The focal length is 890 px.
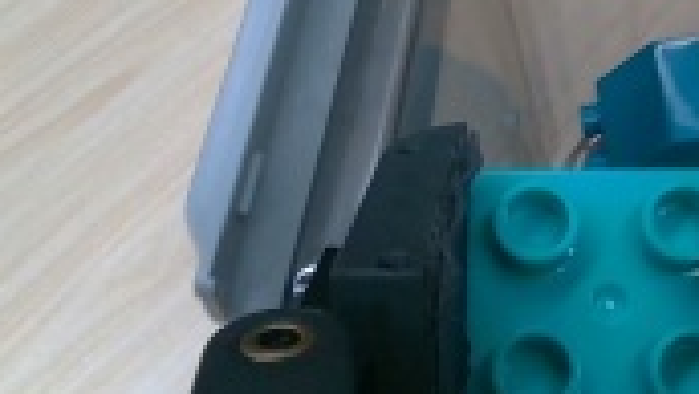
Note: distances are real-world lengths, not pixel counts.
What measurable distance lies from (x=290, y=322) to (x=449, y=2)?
88 millimetres

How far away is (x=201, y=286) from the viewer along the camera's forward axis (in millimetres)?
128

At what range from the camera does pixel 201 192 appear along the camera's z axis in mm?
132

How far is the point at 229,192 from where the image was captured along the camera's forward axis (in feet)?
0.432

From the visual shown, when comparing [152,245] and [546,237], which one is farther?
[152,245]

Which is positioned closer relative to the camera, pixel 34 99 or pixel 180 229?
pixel 180 229

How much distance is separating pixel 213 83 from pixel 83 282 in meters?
0.074

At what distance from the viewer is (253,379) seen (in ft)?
0.230

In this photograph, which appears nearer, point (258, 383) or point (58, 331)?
point (258, 383)

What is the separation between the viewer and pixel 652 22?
0.270m

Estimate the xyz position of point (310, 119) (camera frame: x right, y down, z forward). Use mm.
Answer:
(-5, -12, 140)

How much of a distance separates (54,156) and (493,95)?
0.577 ft

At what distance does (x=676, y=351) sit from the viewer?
0.091m

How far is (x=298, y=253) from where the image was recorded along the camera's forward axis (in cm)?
9.7

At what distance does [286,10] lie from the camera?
14.6 centimetres

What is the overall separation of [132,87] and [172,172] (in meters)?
0.040

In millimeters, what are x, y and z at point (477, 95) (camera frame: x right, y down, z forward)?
(25, -20, 169)

